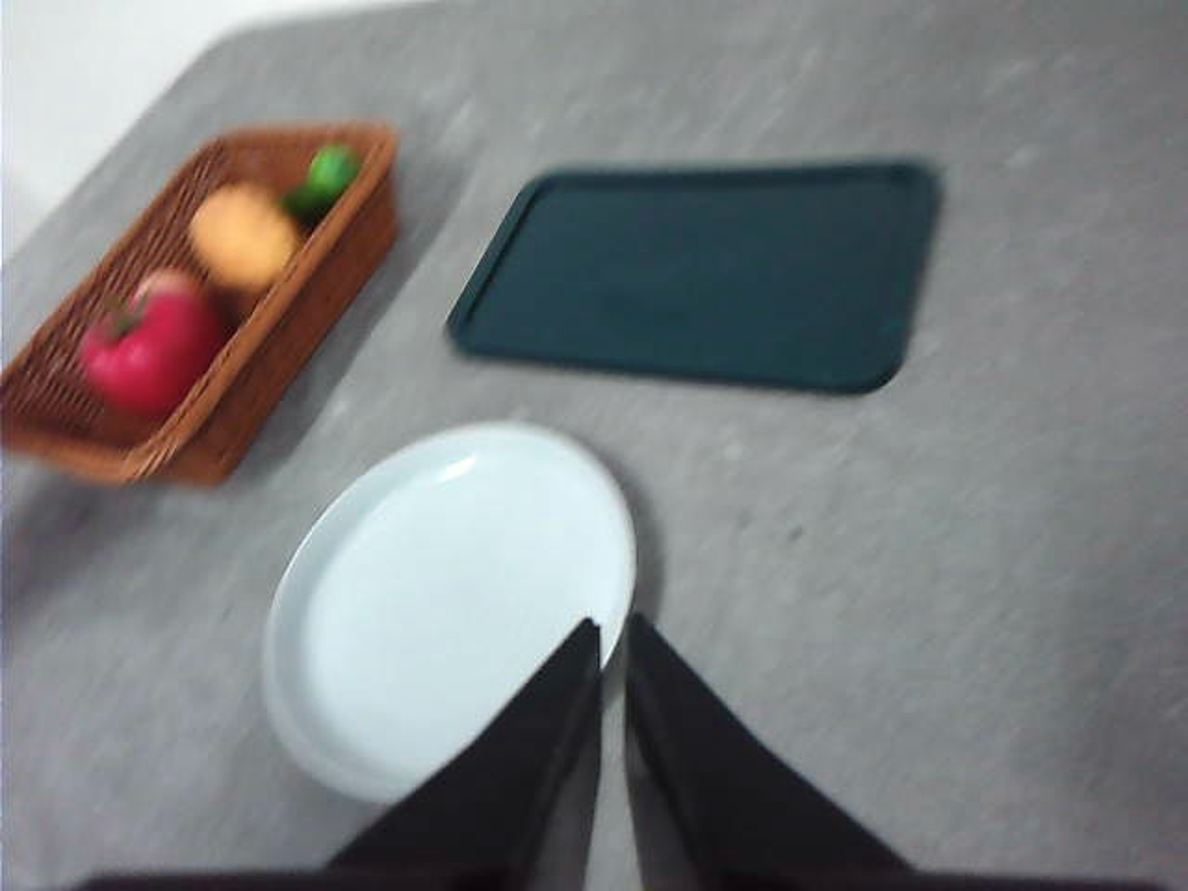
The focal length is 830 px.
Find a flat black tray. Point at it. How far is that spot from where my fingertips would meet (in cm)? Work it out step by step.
Where the fingertips would meet: pixel (615, 643), depth ≈ 12.3 cm
Flat black tray: pixel (706, 275), depth ≈ 46.7 cm
Ahead = object depth - fingertip depth = 46.7 - 12.3 = 34.4 cm
Right of the fingertips ≈ 5.3 cm
Down from the fingertips ≈ -12.3 cm
Straight-line distance = √(ahead² + right² + down²) = √(34.4² + 5.3² + (-12.3)²) = 36.9 cm
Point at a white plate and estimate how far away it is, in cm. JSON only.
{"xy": [446, 596], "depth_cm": 40.2}
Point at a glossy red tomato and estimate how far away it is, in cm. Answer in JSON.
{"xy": [149, 346], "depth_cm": 49.3}
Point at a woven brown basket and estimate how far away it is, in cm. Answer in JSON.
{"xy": [279, 314], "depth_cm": 48.6}
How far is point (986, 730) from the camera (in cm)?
30.0
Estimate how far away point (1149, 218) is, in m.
0.40
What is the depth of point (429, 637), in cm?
39.3
